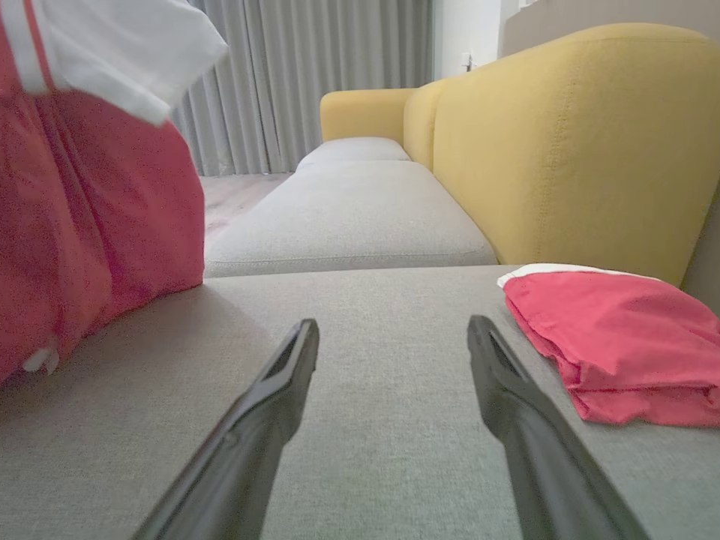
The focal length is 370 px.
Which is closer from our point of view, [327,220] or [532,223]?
[532,223]

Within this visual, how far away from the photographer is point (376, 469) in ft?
0.684

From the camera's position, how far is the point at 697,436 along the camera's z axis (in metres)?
0.209

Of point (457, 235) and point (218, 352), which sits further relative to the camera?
point (457, 235)

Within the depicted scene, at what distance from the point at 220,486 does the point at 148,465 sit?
0.208 metres

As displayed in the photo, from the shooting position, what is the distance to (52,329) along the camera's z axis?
0.275 metres

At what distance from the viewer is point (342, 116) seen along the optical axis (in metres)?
2.793

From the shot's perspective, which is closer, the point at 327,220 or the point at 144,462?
the point at 144,462

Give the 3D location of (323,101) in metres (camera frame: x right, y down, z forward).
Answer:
(-0.261, -1.231, 2.834)

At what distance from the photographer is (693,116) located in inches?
19.80

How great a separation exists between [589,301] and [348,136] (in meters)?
2.754

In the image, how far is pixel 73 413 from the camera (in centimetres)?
26.2

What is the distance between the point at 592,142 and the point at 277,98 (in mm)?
3457

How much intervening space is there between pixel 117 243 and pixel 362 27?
11.884 ft

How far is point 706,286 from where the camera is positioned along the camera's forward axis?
58.6 centimetres

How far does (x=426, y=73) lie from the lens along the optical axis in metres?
3.424

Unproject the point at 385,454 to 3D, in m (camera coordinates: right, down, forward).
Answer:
(0.015, 0.112, 0.216)

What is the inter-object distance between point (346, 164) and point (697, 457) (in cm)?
134.7

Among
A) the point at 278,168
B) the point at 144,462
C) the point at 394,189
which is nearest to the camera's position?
the point at 144,462

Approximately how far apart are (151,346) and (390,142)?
90.05 inches

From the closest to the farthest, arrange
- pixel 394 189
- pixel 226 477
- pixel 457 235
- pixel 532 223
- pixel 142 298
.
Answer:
pixel 226 477 → pixel 142 298 → pixel 532 223 → pixel 457 235 → pixel 394 189

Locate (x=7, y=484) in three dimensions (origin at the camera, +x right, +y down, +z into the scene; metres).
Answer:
(-0.211, 0.127, 0.215)

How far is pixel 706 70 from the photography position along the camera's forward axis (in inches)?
19.26
